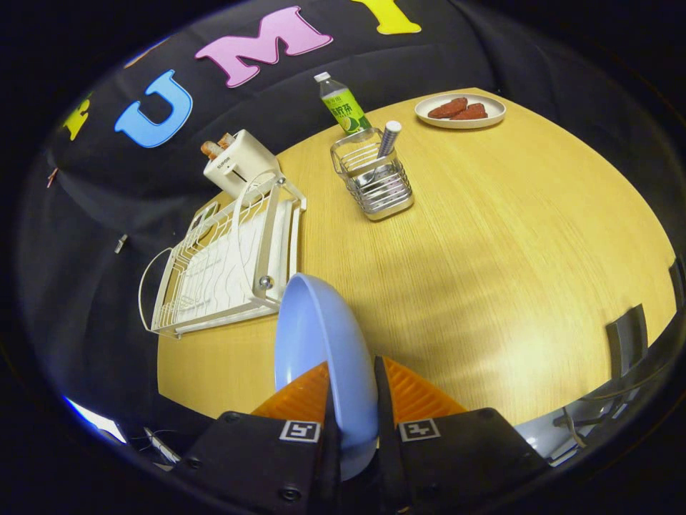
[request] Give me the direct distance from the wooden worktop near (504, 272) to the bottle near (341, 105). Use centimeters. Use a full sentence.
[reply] The segment joining the wooden worktop near (504, 272) and the bottle near (341, 105) has a length of 43.0 centimeters.
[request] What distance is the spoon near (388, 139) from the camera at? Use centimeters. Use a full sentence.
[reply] The camera is separated from the spoon near (388, 139) by 19.1 centimeters.
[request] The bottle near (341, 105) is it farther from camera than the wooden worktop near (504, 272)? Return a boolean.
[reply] true
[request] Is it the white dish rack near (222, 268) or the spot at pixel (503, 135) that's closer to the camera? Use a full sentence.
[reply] Looking at the white dish rack near (222, 268) and the spot at pixel (503, 135), what sits nearer the lens is the spot at pixel (503, 135).
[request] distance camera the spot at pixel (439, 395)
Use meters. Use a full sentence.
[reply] The spot at pixel (439, 395) has a depth from the camera of 0.083 meters.
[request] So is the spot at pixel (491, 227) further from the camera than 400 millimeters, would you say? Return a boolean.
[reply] false
